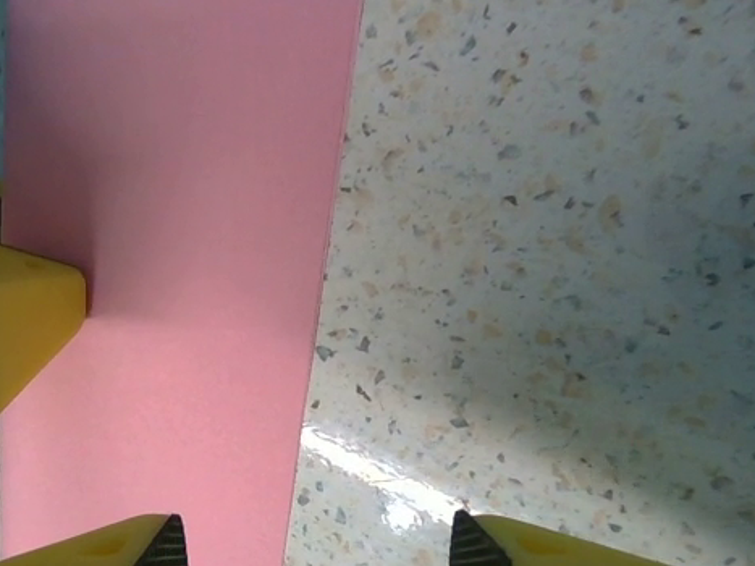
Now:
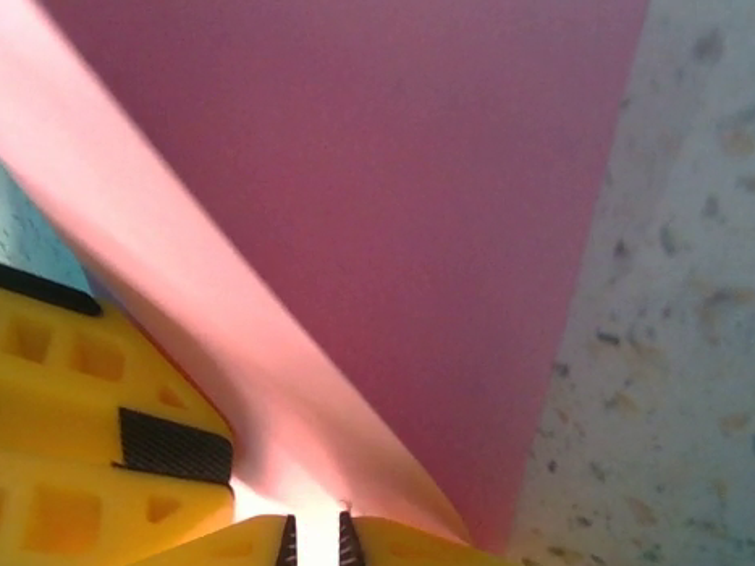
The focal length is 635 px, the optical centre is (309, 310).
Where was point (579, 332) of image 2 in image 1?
[331, 189]
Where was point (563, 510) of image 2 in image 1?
[333, 304]
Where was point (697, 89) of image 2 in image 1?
[369, 52]
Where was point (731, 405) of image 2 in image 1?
[402, 211]
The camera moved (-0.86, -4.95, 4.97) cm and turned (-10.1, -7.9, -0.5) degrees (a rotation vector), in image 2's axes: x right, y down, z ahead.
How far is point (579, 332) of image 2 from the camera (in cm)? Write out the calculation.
In image 1: (331, 189)
Lens distortion: small
Without the rotation = (331, 189) rotated by (10.1, 7.9, 0.5) degrees = (425, 65)
Parallax in y = 65 - 332 = -267 px
Pixels from centre = 65 - 310 = -245 px
Depth = (focal length · move down - pixels from centre · move ahead) / parallax = (635 · (-4.95) - (-245) · 4.97) / (-267) = (-3143.25 - (-1217.65)) / (-267) = -1925.6 / (-267) = 7.2 cm
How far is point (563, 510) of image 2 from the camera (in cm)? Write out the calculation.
In image 1: (333, 304)
Lens distortion: small
Without the rotation = (333, 304) rotated by (10.1, 7.9, 0.5) degrees = (424, 190)
Parallax in y = 190 - 510 = -320 px
Pixels from centre = 190 - 310 = -120 px
Depth = (focal length · move down - pixels from centre · move ahead) / parallax = (635 · (-4.95) - (-120) · 4.97) / (-320) = (-3143.25 - (-596.4)) / (-320) = -2546.85 / (-320) = 8.0 cm
